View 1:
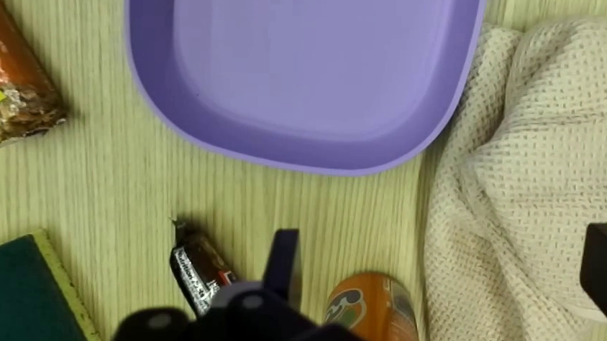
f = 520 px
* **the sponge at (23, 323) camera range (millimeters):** 349
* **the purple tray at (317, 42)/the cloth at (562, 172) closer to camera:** cloth
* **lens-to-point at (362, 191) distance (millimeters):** 321
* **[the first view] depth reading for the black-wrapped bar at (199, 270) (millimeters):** 316
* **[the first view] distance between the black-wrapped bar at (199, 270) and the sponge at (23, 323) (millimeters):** 128
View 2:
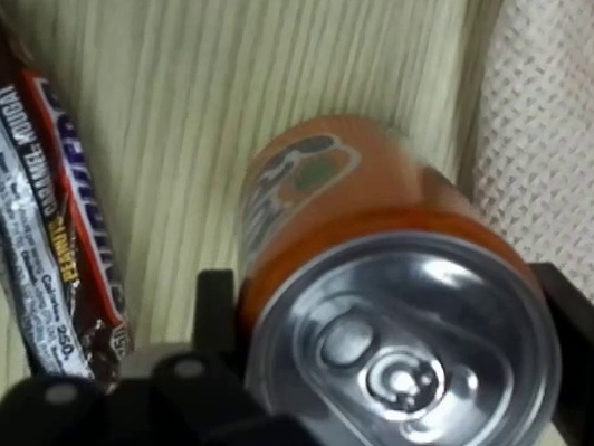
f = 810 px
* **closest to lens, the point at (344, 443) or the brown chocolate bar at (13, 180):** point at (344, 443)
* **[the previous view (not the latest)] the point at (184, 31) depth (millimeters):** 314
